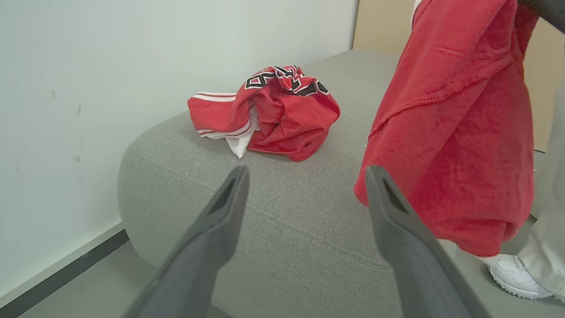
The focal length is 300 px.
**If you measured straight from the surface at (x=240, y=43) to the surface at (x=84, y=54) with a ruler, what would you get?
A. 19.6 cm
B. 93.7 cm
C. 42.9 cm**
C

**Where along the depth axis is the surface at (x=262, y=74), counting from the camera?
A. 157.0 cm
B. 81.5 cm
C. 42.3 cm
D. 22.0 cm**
C

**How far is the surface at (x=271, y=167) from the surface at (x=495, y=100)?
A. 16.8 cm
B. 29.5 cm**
B

